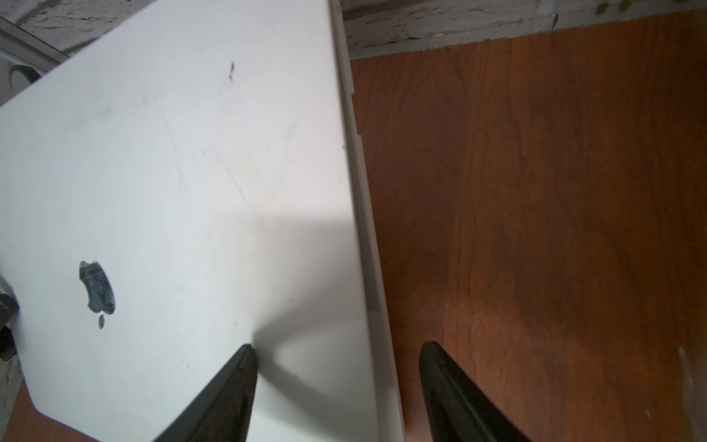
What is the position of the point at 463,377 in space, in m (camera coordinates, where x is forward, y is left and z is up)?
(0.077, -0.037, -0.046)

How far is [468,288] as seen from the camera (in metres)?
0.147

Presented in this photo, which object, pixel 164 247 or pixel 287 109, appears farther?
pixel 164 247

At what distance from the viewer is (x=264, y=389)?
9.6 centimetres

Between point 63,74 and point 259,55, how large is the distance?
129 millimetres

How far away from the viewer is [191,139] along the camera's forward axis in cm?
9.8

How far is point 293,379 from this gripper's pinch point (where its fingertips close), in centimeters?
2.0

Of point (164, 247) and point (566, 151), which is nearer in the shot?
point (164, 247)

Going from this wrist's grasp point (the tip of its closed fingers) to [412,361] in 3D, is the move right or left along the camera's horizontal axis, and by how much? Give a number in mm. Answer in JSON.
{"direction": "right", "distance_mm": 42}

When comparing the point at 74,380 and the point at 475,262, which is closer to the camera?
the point at 475,262

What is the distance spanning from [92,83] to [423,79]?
7.99 inches

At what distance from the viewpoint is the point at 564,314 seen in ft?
0.415

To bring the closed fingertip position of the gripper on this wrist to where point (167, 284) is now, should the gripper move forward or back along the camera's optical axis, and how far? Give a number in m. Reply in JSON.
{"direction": "forward", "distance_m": 0.020}

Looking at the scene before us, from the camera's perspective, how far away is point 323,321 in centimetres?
8.3

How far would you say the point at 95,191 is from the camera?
0.424ft

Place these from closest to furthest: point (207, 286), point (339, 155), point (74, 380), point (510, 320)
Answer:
point (339, 155) → point (207, 286) → point (510, 320) → point (74, 380)

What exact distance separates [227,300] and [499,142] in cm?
17.6

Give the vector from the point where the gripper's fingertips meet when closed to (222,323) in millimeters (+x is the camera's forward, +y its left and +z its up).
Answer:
(8, 50, 10)

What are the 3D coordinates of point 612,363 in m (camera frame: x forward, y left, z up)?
(0.116, -0.127, -0.064)

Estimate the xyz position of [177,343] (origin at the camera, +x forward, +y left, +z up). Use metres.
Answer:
(0.118, 0.079, -0.056)

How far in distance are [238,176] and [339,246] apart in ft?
0.149

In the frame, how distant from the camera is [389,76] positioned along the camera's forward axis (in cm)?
21.0

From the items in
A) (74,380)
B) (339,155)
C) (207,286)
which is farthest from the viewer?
(74,380)

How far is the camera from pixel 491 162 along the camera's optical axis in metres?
0.158

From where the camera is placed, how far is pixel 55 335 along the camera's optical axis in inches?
6.79

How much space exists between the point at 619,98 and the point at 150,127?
241 mm

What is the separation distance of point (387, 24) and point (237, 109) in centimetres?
18.3
